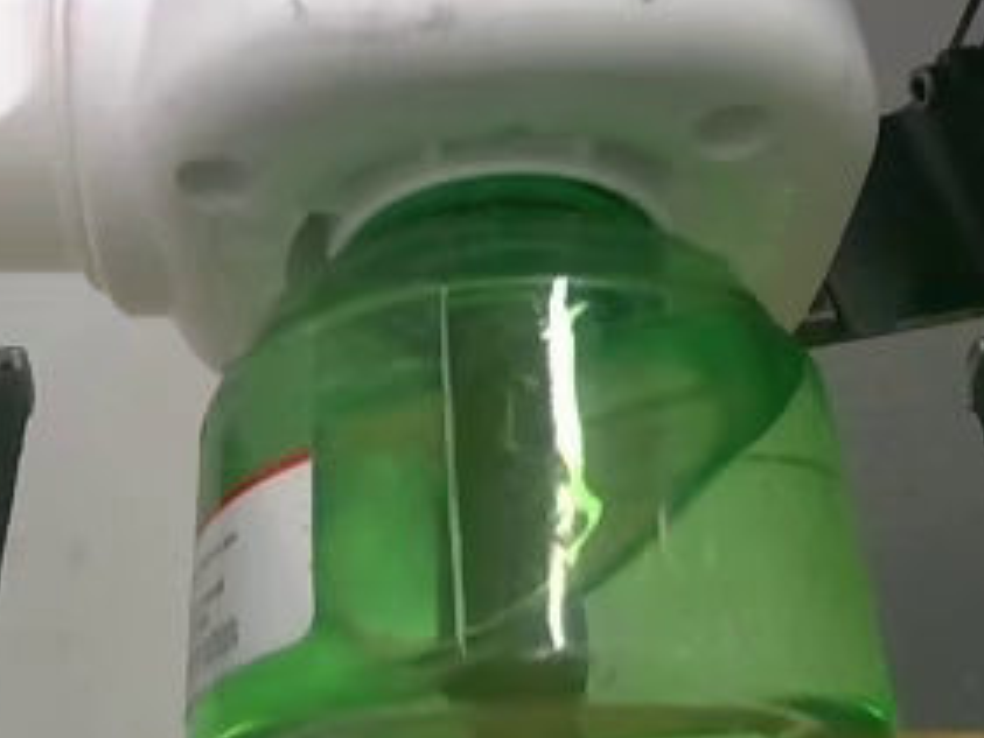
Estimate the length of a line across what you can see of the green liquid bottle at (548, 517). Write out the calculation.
Actual span ≈ 4.1 cm
Edge pixels: (201, 517), (849, 517)
Apparent span = 849 - 201 = 648 px
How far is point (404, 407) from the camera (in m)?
0.082
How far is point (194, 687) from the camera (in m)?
0.088
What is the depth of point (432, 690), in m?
0.077
